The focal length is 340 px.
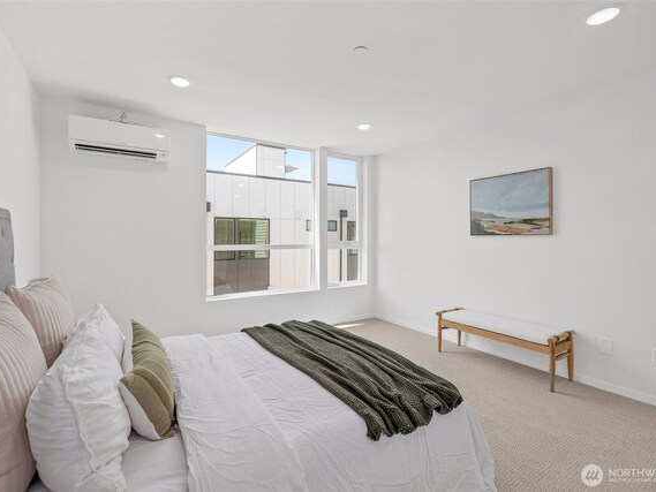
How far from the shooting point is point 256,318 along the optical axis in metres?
4.19

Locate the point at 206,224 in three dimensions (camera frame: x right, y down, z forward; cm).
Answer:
(-141, -25, 388)

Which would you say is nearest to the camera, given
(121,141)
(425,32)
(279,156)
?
(425,32)

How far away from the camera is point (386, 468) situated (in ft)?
4.41

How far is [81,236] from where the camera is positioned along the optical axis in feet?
10.2

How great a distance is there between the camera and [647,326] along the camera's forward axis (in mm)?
2656

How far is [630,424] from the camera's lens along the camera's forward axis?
2.35 m

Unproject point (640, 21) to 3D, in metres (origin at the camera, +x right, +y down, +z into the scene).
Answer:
(1.83, -1.32, 2.05)

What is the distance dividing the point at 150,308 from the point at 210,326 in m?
0.69

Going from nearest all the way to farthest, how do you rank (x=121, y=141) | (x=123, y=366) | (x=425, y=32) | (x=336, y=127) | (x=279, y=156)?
1. (x=123, y=366)
2. (x=425, y=32)
3. (x=121, y=141)
4. (x=336, y=127)
5. (x=279, y=156)

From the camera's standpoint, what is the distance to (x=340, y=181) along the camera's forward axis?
508 centimetres

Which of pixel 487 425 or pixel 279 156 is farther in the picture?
pixel 279 156

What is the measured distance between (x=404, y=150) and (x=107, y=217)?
368 centimetres

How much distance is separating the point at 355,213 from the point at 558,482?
155 inches

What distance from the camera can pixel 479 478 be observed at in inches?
60.9

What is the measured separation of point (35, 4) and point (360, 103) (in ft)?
7.62

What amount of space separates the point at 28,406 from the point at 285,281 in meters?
3.71

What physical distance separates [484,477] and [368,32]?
8.20 feet

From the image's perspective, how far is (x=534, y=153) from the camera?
3.30 metres

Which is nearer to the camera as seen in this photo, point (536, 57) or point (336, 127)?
point (536, 57)

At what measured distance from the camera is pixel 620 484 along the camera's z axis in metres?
1.82

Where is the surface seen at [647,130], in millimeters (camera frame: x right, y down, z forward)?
(2422, -875, 2644)

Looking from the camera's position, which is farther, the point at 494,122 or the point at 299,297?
the point at 299,297
